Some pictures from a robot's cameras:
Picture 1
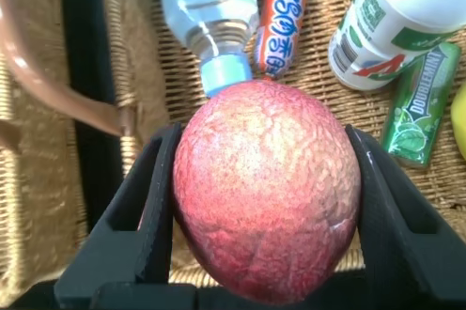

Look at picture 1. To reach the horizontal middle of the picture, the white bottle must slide left.
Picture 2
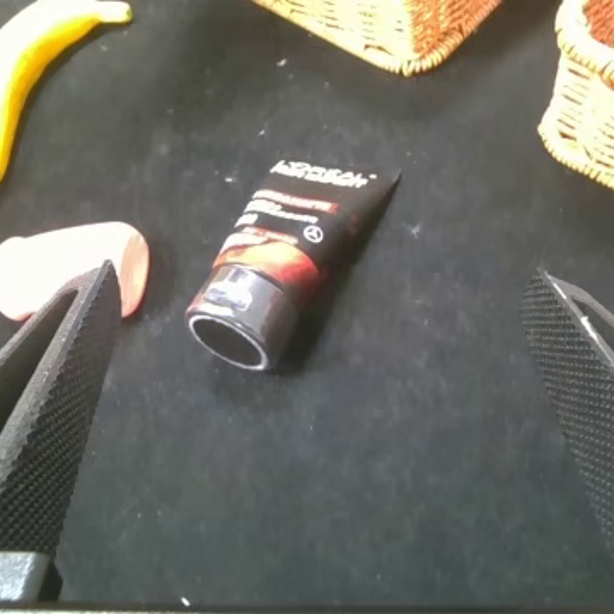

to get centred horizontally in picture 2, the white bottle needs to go right.
